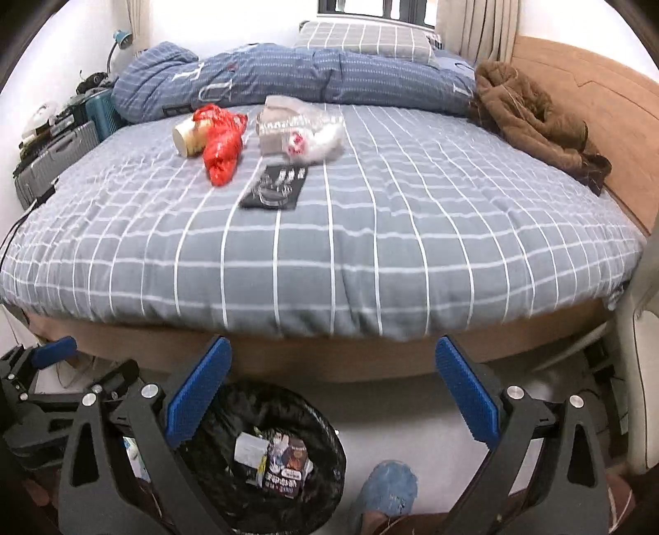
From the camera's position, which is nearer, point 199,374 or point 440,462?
point 199,374

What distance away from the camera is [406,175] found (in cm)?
34.1

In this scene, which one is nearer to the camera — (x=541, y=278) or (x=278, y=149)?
(x=541, y=278)

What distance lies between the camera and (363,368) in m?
0.346

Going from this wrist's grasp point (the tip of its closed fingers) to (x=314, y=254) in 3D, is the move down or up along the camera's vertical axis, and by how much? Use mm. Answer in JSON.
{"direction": "up", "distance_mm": 49}

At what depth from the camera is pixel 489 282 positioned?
225 millimetres

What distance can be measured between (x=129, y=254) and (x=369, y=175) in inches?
12.10

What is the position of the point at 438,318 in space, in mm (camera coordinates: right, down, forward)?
(100, 48, 229)

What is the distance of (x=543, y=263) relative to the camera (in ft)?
0.770

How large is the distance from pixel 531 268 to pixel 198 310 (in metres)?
0.357

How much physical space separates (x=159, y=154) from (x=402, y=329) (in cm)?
55.3

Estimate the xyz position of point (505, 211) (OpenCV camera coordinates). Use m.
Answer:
(0.234, -0.079, 0.286)

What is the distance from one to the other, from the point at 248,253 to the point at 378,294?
4.69 inches

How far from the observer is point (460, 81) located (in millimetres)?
739

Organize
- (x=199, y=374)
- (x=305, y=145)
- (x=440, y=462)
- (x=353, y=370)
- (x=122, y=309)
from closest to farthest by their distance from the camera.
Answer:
(x=199, y=374), (x=122, y=309), (x=305, y=145), (x=353, y=370), (x=440, y=462)

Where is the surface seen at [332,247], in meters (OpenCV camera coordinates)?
(-0.003, -0.019, 0.224)

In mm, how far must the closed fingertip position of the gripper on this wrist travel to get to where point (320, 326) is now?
94

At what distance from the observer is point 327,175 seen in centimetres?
31.2

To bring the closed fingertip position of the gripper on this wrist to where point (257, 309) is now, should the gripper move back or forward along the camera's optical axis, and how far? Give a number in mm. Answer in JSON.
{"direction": "forward", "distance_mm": 77}

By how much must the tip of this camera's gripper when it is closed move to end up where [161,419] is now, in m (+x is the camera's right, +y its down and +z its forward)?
(-0.054, 0.009, -0.076)

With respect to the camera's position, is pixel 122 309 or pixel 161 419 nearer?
pixel 161 419

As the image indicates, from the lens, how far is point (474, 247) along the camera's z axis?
0.791 ft

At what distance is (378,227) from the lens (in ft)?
0.799

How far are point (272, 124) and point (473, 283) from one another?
36.0cm

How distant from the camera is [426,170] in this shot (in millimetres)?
360

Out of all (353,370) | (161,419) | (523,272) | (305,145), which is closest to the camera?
(161,419)

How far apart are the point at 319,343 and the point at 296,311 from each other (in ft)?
0.280
